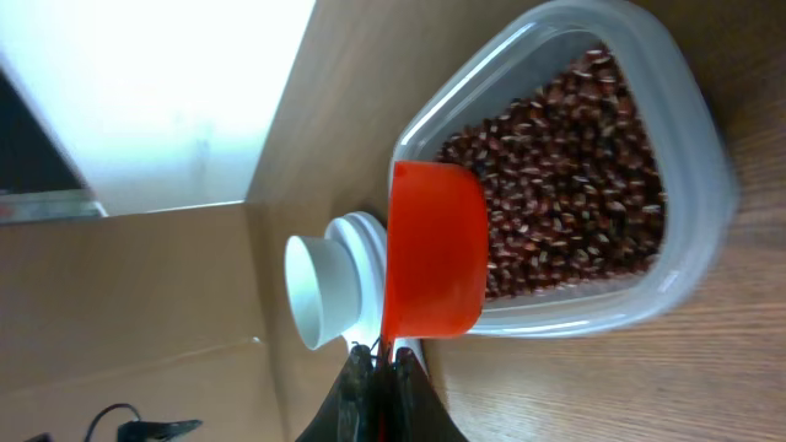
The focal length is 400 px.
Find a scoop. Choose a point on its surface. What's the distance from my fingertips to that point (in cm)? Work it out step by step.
Where the fingertips would meet: at (388, 367), depth ≈ 9.5 cm
Scoop: at (437, 222), depth ≈ 9.8 cm
Forward = object depth − fingertip depth = 9.8 − 9.5 = 0.3 cm
Right of the fingertips ≈ 1.2 cm
Down from the fingertips ≈ -3.4 cm
Total distance = √(forward² + right² + down²) = √(0.3² + 1.2² + (-3.4)²) = 3.6 cm
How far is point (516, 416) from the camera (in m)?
0.28
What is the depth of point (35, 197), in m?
1.06
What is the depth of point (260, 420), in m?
1.08
